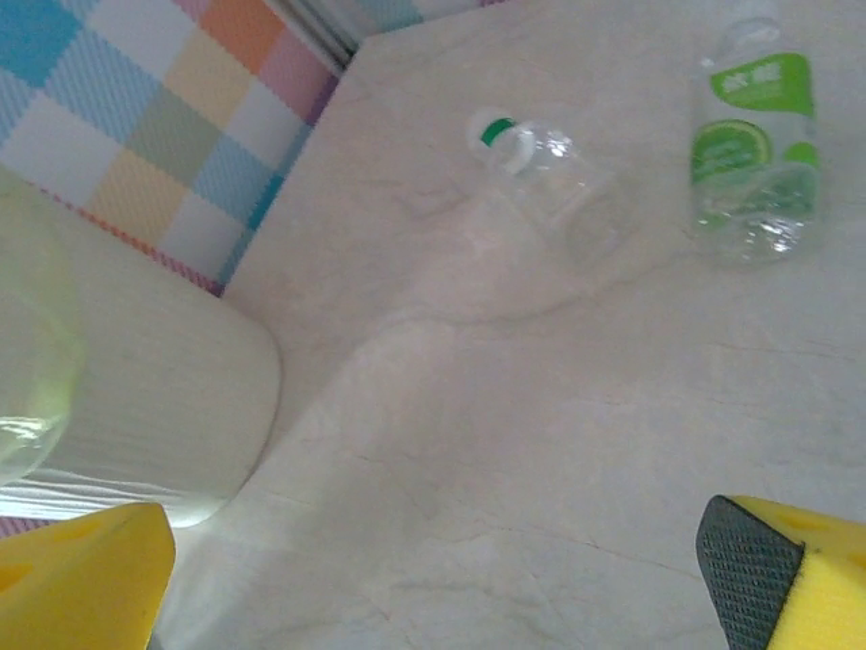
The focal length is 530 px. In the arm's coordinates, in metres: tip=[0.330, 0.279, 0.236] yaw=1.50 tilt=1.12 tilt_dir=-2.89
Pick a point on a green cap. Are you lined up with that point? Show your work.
Green cap: at (498, 132)
Going straight down, the gripper lands at: (697, 608)
Gap right in the image ≈ -0.048 m
Gap up in the image ≈ 0.318 m
Image right, in the arm's axes = (cos(yaw), sin(yaw)) = (cos(1.50), sin(1.50)) = (0.071, 0.997)
Image up, in the arm's axes = (-sin(yaw), cos(yaw)) = (-0.997, 0.071)
Move = gap right × image right + gap up × image up = -0.048 × (0.071, 0.997) + 0.318 × (-0.997, 0.071) = (-0.320, -0.025) m
Target = tip + move = (0.330, 0.279) + (-0.320, -0.025) = (0.010, 0.254) m
Length of the move = √((-0.320)² + (-0.025)²) = 0.321 m
Lined up (within 0.02 m)? 0.321 ≥ 0.02, so no
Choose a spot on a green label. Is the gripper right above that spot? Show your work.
Green label: at (758, 136)
Going straight down, the gripper lands at: (697, 608)
Gap right in the image ≈ 0.094 m
Gap up in the image ≈ 0.201 m
Image right, in the arm's axes = (cos(yaw), sin(yaw)) = (cos(1.50), sin(1.50)) = (0.071, 0.997)
Image up, in the arm's axes = (-sin(yaw), cos(yaw)) = (-0.997, 0.071)
Move = gap right × image right + gap up × image up = 0.094 × (0.071, 0.997) + 0.201 × (-0.997, 0.071) = (-0.194, 0.108) m
Target = tip + move = (0.330, 0.279) + (-0.194, 0.108) = (0.136, 0.387) m
Length of the move = √((-0.194)² + 0.108²) = 0.222 m
Lined up (within 0.02 m)? 0.222 ≥ 0.02, so no
